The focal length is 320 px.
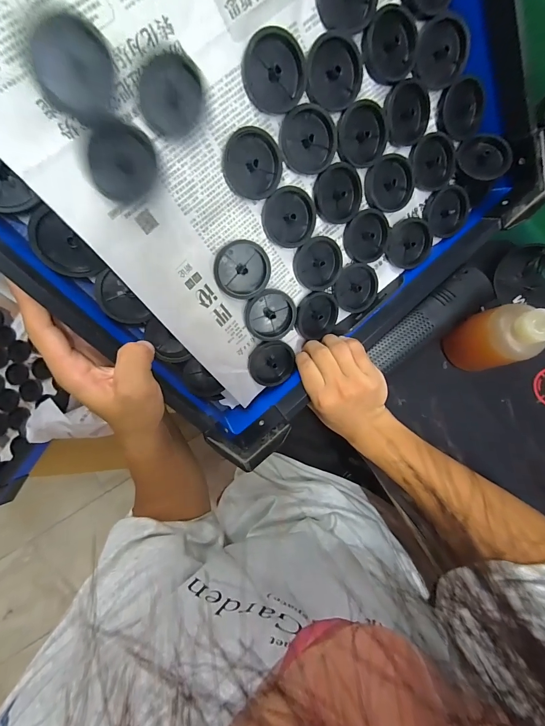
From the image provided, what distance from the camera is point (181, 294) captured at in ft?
0.944

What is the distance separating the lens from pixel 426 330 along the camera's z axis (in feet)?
1.122

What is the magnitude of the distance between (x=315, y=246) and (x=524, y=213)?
0.237m

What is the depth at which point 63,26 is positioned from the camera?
0.201 m

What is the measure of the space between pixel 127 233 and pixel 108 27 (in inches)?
5.01

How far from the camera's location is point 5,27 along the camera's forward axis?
19.1cm

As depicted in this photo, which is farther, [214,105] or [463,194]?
[463,194]

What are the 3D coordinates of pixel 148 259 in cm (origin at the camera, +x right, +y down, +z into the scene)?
(-10.2, -8.5, 26.3)

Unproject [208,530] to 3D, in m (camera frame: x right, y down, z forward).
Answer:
(-0.077, 0.199, 0.380)

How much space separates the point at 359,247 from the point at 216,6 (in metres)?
0.223

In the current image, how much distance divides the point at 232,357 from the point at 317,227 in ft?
0.524

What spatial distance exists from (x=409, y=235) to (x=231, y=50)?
0.239m

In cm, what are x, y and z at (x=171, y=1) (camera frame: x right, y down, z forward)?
(-7.1, -25.4, 22.4)

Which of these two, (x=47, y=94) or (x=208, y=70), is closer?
(x=47, y=94)

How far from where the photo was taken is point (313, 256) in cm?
33.1

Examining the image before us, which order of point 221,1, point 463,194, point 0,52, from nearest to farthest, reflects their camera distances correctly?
point 0,52
point 221,1
point 463,194

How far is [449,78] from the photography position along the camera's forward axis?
1.027 feet

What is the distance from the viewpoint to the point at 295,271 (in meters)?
0.332

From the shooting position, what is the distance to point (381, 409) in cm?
35.0

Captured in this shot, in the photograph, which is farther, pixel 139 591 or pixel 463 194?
pixel 463 194

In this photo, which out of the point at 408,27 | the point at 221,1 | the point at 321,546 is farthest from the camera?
the point at 321,546

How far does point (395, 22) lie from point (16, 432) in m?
1.024

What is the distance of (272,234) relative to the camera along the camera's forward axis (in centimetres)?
31.2
